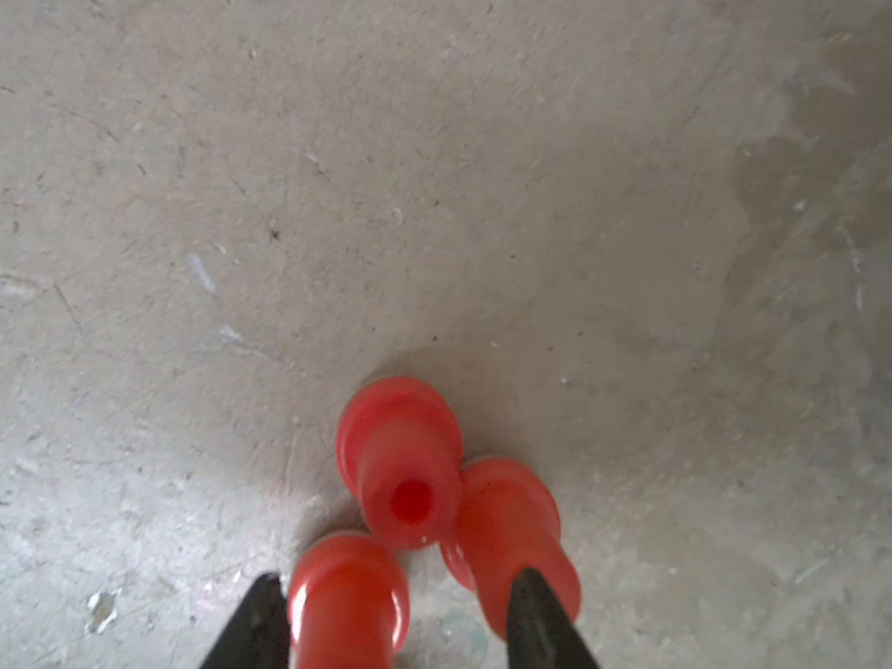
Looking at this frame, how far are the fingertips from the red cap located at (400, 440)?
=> The fingertips are 1.0in from the red cap located at (400, 440).
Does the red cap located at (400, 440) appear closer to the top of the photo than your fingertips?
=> Yes.
